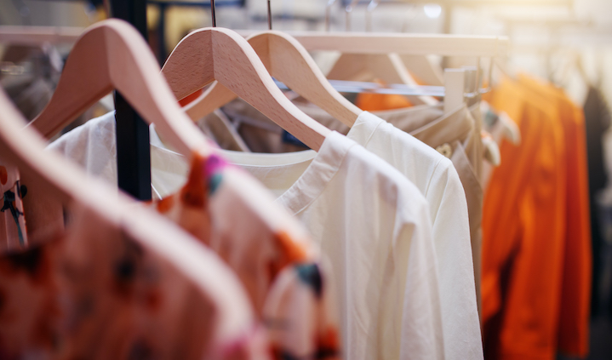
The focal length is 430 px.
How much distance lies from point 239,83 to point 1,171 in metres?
0.26

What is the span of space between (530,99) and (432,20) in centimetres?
165

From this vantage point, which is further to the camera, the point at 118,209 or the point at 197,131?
the point at 197,131

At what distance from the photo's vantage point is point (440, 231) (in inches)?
18.0

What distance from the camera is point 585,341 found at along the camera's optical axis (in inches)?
43.4

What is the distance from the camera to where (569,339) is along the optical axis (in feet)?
3.62

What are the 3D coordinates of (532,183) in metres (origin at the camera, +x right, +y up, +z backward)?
(0.53, -0.01, -1.01)

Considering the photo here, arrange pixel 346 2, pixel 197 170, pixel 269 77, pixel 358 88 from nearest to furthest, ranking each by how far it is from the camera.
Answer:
1. pixel 197 170
2. pixel 269 77
3. pixel 358 88
4. pixel 346 2

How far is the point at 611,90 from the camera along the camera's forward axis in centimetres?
248

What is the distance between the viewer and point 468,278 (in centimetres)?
43

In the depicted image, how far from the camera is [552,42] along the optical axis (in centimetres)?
148

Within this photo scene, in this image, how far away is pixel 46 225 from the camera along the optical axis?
47 centimetres

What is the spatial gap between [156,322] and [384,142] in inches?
12.8

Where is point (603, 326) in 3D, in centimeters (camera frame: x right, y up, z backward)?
(130, -64, -192)

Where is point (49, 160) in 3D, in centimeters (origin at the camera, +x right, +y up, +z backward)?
(-14, 1, -23)

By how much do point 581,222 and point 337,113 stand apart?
0.91m

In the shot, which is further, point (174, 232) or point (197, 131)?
point (197, 131)

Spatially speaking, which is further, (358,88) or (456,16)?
(456,16)

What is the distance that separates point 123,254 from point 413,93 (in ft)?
2.01

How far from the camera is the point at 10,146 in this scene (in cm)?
23

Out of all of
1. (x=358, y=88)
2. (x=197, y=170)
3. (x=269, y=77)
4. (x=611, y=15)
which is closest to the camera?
(x=197, y=170)

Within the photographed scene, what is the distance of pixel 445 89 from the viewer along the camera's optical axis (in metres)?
0.63

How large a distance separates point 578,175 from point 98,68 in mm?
1159
